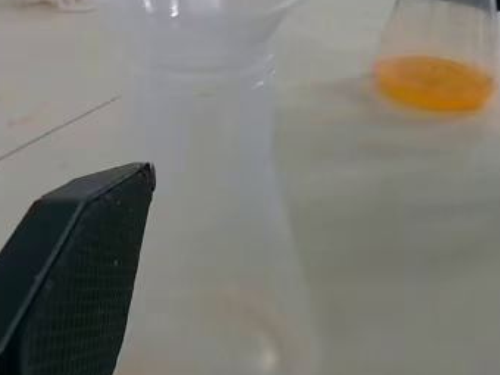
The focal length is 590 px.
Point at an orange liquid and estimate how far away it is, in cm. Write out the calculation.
Location: (416, 81)
Opposite edges: (376, 79), (493, 87)
Apparent size = sqrt((493 - 376)^2 + (87 - 79)^2) = 117 px
True size: about 8.9 cm
Distance from the camera = focal length * true size / apparent size = 590 * 8.9 / 117 = 44.9 cm
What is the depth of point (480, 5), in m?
0.41
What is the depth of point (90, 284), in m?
0.07
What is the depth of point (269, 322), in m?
0.23
